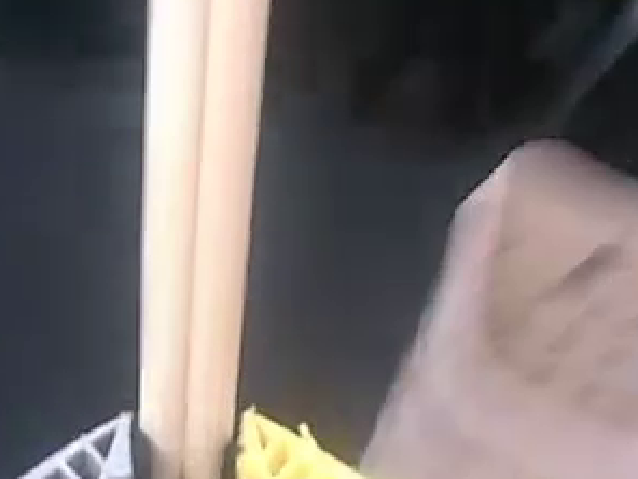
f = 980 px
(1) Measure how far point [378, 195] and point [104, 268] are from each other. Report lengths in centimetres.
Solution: Around 13.7 centimetres.
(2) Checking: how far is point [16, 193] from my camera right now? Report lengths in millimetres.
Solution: Around 436 millimetres.
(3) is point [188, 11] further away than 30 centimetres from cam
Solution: No.
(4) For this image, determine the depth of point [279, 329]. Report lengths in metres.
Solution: Around 0.407 metres.
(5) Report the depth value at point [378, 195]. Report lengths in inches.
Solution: Around 18.6 inches.
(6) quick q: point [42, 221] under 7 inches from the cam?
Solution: No.
